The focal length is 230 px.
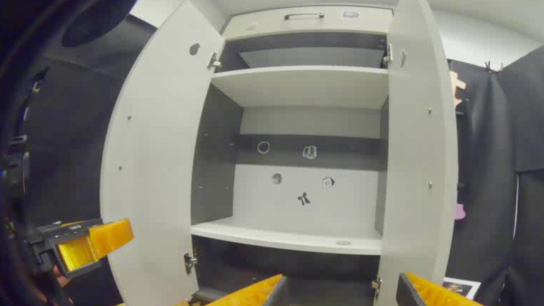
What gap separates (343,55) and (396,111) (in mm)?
391

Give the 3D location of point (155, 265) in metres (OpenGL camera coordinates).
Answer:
(-0.278, -0.248, -0.392)

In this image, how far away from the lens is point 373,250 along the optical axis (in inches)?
14.90

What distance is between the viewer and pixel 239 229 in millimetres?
571

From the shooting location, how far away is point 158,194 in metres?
0.447

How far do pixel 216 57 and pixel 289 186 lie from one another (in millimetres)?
534

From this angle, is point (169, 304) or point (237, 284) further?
point (237, 284)

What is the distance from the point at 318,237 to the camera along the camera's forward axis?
1.719 feet

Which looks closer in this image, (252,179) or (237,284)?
(237,284)

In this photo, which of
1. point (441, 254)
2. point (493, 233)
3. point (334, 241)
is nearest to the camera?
point (441, 254)

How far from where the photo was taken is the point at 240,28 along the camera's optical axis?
62.3cm

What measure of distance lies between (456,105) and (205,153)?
3.707 ft

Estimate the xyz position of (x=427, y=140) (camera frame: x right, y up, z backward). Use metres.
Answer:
(0.177, 0.024, -0.219)

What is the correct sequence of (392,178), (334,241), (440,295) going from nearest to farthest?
(440,295) → (392,178) → (334,241)

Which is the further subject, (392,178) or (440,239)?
(392,178)

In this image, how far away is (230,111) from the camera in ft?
2.541

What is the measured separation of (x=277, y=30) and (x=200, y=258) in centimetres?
75.8

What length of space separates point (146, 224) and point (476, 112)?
1.380 metres

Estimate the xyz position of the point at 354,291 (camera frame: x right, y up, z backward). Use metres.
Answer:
(0.205, -0.434, -0.487)

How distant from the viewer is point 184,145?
54.3 centimetres

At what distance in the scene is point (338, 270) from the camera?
625 mm

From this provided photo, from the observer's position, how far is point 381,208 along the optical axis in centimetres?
53.8

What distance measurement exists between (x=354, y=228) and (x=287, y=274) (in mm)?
289
